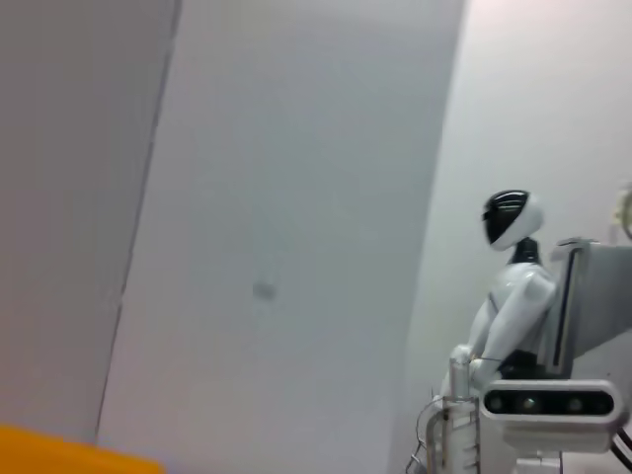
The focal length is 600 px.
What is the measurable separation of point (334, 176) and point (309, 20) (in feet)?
0.716

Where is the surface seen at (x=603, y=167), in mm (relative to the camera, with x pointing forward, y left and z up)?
(2544, -1231, 303)

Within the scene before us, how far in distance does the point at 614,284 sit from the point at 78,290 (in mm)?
1729

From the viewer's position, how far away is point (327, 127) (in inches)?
32.46

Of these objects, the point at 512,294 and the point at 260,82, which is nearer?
the point at 260,82

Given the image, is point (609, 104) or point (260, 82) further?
point (609, 104)

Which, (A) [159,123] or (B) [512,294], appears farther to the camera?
(B) [512,294]

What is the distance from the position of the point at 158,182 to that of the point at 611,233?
5.650 ft

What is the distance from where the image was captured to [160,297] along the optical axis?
0.845 m

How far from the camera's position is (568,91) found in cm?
259.4

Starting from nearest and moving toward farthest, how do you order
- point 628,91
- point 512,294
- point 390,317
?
1. point 390,317
2. point 512,294
3. point 628,91

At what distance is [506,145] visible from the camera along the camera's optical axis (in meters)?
2.611

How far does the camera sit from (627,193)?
1.994 meters

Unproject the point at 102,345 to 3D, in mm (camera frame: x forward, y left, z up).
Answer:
(822, 281, -143)

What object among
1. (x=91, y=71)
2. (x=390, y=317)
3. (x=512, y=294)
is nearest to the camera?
(x=91, y=71)

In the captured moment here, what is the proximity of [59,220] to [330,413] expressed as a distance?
41.8 centimetres

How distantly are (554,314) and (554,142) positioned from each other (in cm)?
91.3

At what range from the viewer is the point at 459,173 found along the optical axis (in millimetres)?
2630

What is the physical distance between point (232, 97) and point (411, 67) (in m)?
0.248

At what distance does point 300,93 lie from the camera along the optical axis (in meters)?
0.831

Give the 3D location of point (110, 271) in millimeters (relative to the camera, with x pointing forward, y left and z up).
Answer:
(807, 266, -42)

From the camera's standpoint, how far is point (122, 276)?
845 mm

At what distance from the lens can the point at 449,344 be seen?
256.1 centimetres
